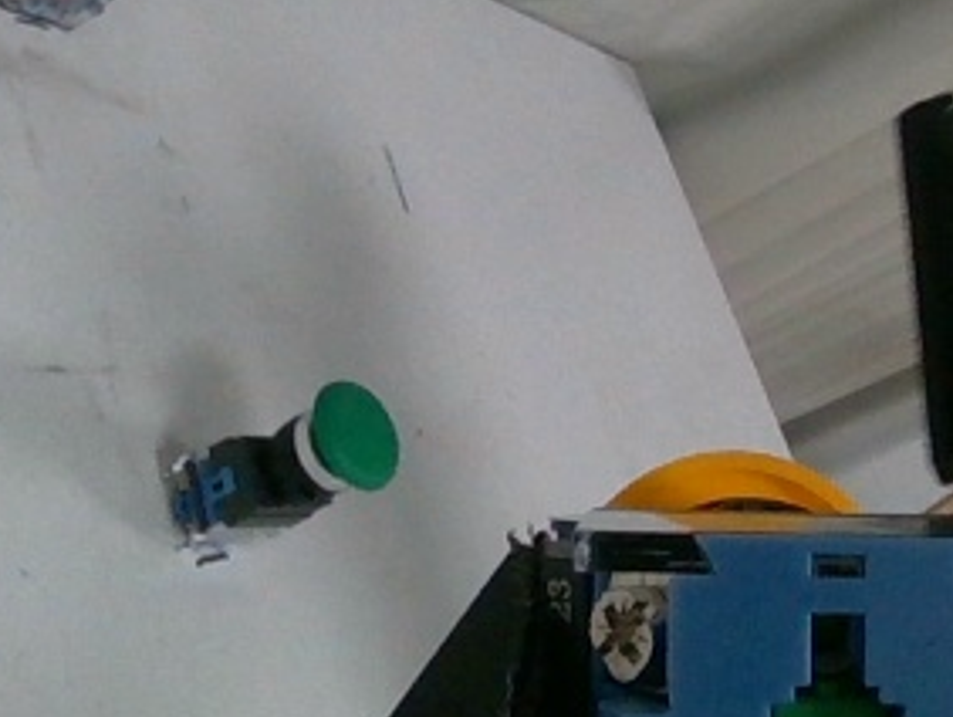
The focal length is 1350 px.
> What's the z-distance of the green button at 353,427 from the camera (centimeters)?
43.6 cm
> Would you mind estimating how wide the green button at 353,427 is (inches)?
1.4 in
